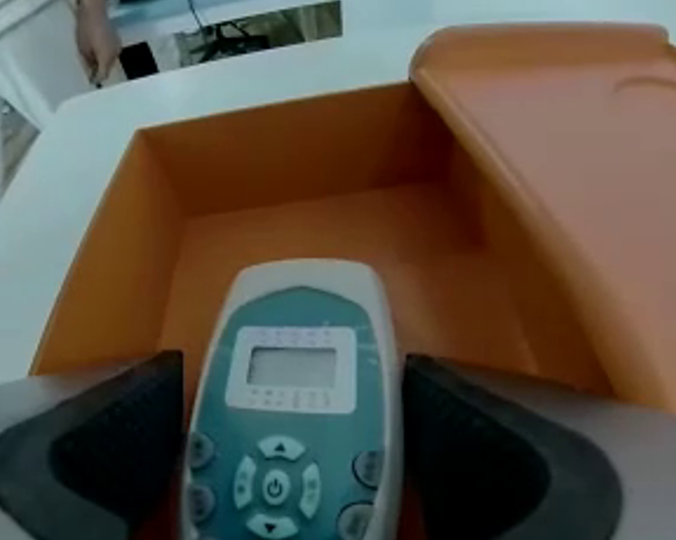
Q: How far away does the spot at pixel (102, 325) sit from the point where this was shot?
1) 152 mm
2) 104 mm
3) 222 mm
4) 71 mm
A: 2)
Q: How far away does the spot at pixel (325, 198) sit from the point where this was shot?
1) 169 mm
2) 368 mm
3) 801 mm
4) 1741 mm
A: 1)
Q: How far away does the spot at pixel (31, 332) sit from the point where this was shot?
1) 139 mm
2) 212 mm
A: 1)
